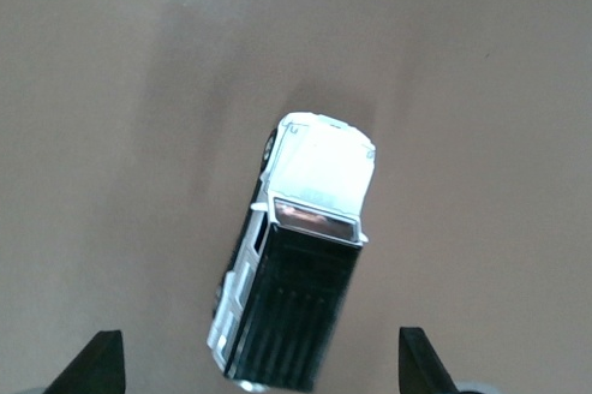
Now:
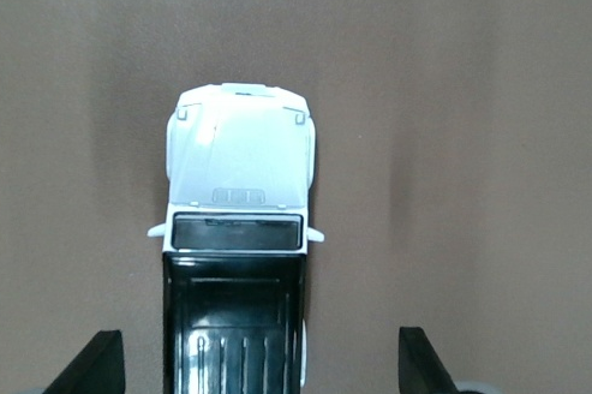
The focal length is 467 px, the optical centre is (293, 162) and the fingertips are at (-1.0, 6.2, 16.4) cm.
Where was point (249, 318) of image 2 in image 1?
[315, 281]
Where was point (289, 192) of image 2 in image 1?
[351, 203]
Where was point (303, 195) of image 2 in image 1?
[359, 207]
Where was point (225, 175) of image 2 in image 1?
[313, 180]
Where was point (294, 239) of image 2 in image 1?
[351, 235]
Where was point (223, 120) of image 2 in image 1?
[321, 142]
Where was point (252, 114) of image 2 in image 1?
[339, 143]
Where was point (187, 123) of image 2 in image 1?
[296, 136]
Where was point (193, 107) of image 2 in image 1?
[302, 126]
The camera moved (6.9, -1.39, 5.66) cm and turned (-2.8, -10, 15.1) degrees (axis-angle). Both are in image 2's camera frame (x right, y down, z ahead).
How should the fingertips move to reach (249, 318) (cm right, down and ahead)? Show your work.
In image 1: (315, 281)
Lens distortion: small
With the camera's turn undone = (315, 281) rotated by (2.8, 10, -15.1) degrees = (425, 239)
Disparity in x = 425 − 249 = 176 px
Pixels from centre = 425 − 293 = 132 px
Depth = (focal length × move right − pixels from centre × move ahead) / disparity = (467 × 6.9 − 132 × 5.66) / 176 = (3222.3 − 747.12) / 176 = 2475.18 / 176 = 14.1 cm
Right of the camera = (x − centre x) × depth / focal length = (249 − 293) × 14.1 / 467 = -1.3 cm
Down from the camera = (y − centre y) × depth / focal length = (318 − 162) × 14.1 / 467 = 4.7 cm
From the fingertips = (right, down, depth) − fingertips = (-1.3, 4.7, 14.1) − (-1.0, 6.2, 16.4) = (-0.3, -1.5, -2.3) cm
If I closed now, would that point be between the fingertips? maybe
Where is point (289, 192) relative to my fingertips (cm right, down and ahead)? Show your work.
In image 1: (351, 203)
Lens distortion: small
With the camera's turn undone = (351, 203) rotated by (2.8, 10, -15.1) degrees = (441, 153)
Disparity in x = 441 − 289 = 152 px
Pixels from centre = 441 − 293 = 148 px
Depth = (focal length × move right − pixels from centre × move ahead) / disparity = (467 × 6.9 − 148 × 5.66) / 152 = (3222.3 − 837.68) / 152 = 2384.62 / 152 = 15.7 cm
Right of the camera = (x − centre x) × depth / focal length = (289 − 293) × 15.7 / 467 = -0.1 cm
Down from the camera = (y − centre y) × depth / focal length = (192 − 162) × 15.7 / 467 = 1.0 cm
From the fingertips = (right, down, depth) − fingertips = (-0.1, 1.0, 15.7) − (-1.0, 6.2, 16.4) = (0.9, -5.2, -0.7) cm
If I closed now, would that point be between the fingertips? no
